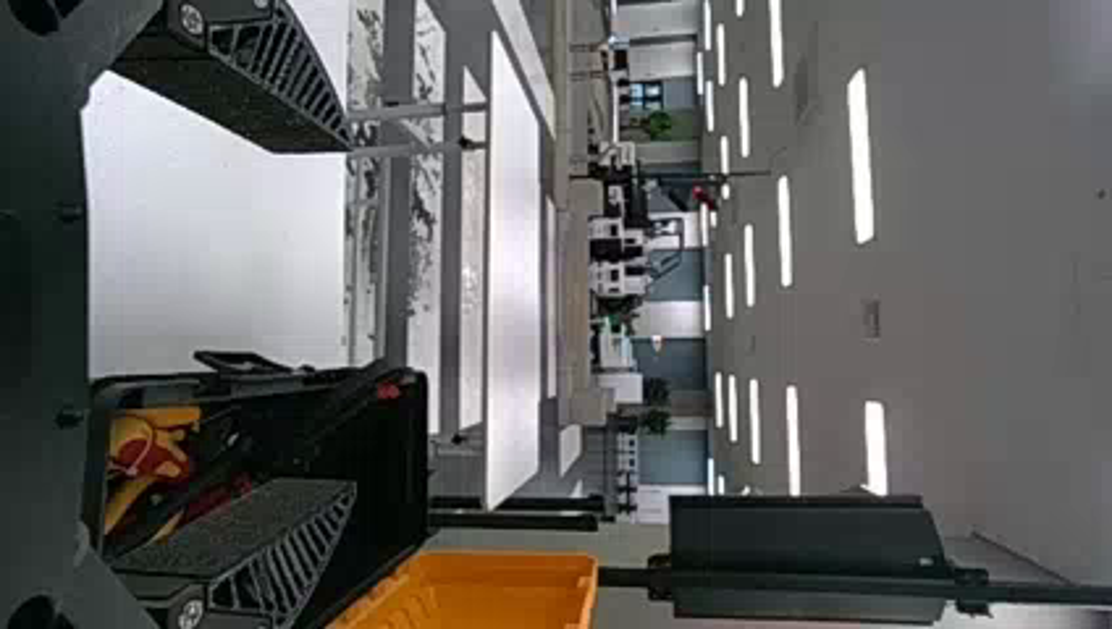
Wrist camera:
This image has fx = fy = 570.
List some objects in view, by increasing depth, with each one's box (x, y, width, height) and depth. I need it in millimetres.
1. yellow tool: [105, 406, 97, 134]; 352 mm
2. white table: [81, 0, 268, 375]; 484 mm
3. orange plastic bin: [330, 553, 268, 76]; 550 mm
4. black toolbox: [84, 351, 346, 278]; 582 mm
5. white table: [483, 31, 60, 477]; 1625 mm
6. green plant: [643, 110, 31, 32]; 10313 mm
7. green plant: [643, 377, 28, 29]; 11217 mm
8. green plant: [640, 409, 31, 26]; 11474 mm

